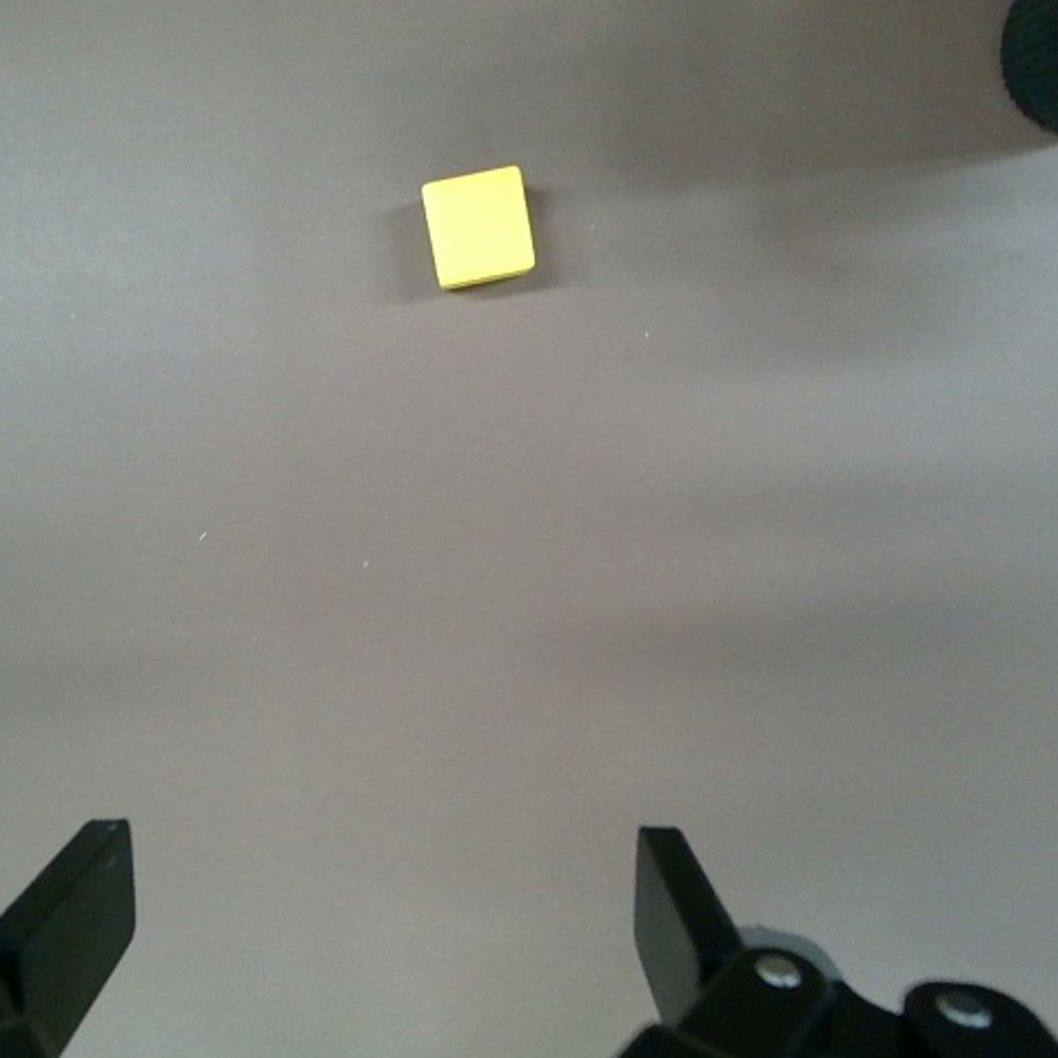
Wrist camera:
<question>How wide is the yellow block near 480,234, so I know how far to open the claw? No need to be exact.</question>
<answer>5 cm.</answer>
